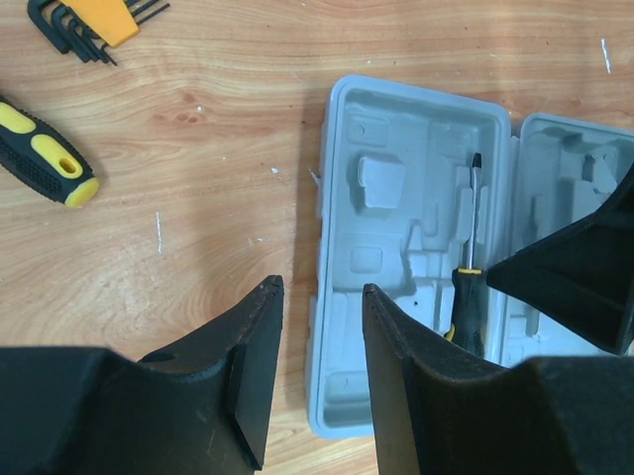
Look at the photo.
1. Should the operator aim the camera further left or right to frame the black-and-yellow handle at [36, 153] in the middle?
left
2. Would a gripper starting at the left edge of the image have more or less risk of hitting the black-and-yellow handle than one at the right edge?
more
